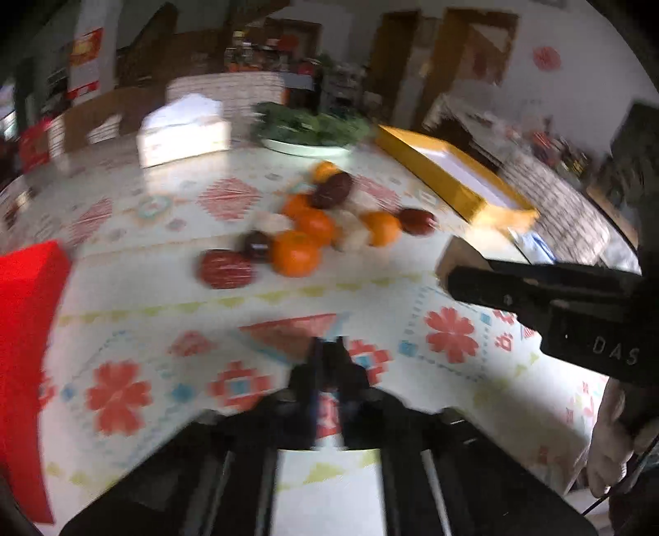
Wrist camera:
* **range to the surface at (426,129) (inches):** 61.5
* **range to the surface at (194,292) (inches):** 6.5
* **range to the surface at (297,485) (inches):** 3.8
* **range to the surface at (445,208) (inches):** 13.1
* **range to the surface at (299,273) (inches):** 7.0
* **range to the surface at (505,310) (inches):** 4.0
